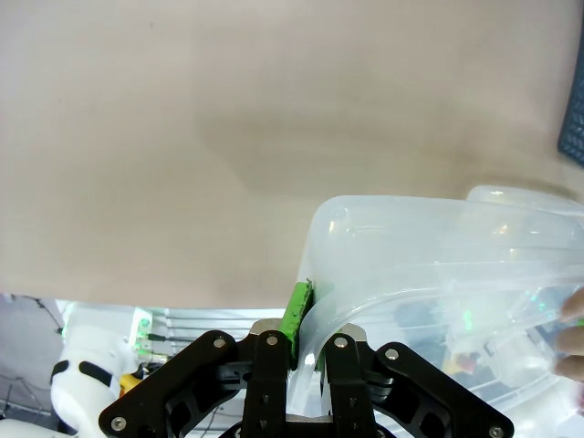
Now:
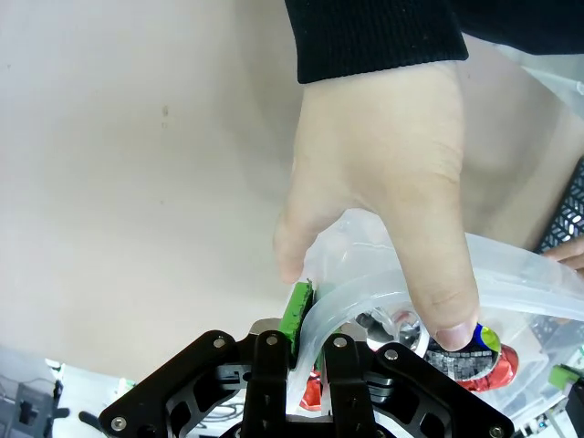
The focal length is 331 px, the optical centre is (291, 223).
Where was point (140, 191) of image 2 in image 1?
[124, 19]
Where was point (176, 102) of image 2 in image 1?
out of view
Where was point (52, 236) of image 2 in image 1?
[31, 107]
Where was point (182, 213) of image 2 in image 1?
[170, 33]
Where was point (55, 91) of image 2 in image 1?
out of view
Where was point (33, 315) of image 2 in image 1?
[16, 231]
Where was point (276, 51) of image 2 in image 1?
out of view
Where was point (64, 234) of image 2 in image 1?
[44, 98]
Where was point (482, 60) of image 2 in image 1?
out of view
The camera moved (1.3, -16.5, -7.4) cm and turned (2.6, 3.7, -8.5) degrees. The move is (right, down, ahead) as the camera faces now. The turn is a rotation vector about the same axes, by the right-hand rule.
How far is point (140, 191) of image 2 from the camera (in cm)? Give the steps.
Match in image 1: (124, 19)
Lens distortion: too large to triangulate
Depth by eye ≈ 30.8 cm
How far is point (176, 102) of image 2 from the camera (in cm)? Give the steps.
Match in image 1: out of view, so can't triangulate
Depth by eye ≈ 27.3 cm
